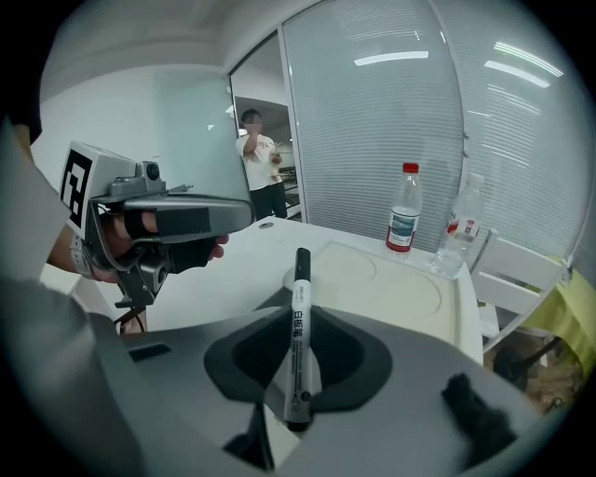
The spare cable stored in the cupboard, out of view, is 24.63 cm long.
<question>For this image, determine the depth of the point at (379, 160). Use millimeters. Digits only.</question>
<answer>724</answer>
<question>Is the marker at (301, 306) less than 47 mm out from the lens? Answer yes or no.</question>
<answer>No.</answer>
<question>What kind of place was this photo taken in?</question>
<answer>It is an indoor room that looks like an office, with a white table and glass partition walls.</answer>
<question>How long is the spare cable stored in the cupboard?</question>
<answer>The spare cable is 24.63 cm long.</answer>
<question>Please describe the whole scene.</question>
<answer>A gripper holds a black and white marker above a white table, where two plastic bottles stand, one with a red cap and one with a white cap. On the left, a hand holds a grey handheld device with a black and white square tag on it. In the background, a person in a white shirt stands in a doorway beside glass partitions.</answer>
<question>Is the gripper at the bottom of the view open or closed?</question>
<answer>Closed around an object</answer>
